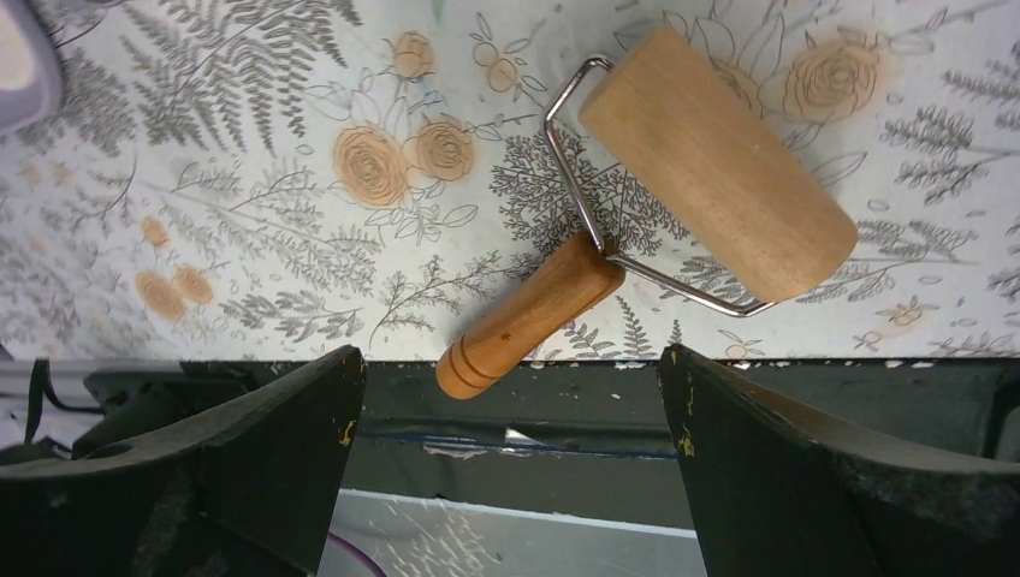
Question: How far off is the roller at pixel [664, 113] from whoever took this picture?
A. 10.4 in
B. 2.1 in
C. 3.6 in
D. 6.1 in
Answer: D.

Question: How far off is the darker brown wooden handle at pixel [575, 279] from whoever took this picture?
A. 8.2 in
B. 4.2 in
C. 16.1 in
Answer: A.

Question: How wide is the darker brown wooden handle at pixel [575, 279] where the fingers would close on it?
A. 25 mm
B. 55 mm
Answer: A.

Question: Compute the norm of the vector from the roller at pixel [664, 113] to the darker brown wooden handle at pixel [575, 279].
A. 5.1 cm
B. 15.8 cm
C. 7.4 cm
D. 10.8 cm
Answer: C.

